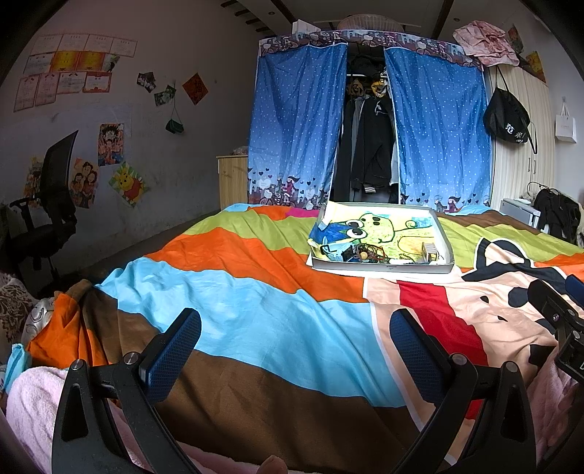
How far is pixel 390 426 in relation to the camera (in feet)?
0.550

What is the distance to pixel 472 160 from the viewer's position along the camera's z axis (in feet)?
3.062

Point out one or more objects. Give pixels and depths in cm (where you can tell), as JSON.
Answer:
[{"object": "small wooden stand", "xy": [430, 252], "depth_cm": 43.2}, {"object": "blue-curtained wardrobe", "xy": [369, 128], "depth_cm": 116.9}, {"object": "shallow white tray", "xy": [383, 269], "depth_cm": 47.0}, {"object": "colourful striped bedspread", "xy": [256, 303], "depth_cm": 35.2}, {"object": "black office chair", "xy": [51, 208]}]

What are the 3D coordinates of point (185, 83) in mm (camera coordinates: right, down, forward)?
(-1192, -1794, 1783)

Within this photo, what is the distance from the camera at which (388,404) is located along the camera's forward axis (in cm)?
19.7

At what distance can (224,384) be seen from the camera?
20.6 cm

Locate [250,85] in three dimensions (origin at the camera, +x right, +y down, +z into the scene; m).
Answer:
(-0.651, -2.463, 2.761)

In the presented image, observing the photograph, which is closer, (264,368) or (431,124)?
(264,368)

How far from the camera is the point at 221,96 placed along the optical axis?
233.8cm

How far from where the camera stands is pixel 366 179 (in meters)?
1.315

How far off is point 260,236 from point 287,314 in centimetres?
34.0

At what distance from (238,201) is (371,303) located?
5.261 feet

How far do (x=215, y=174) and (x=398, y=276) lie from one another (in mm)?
2651

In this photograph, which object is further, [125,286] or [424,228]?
[424,228]

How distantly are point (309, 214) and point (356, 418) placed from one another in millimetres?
677

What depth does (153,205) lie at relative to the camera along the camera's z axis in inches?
72.89

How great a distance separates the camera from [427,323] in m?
0.312

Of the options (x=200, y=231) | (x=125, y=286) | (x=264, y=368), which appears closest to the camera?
(x=264, y=368)
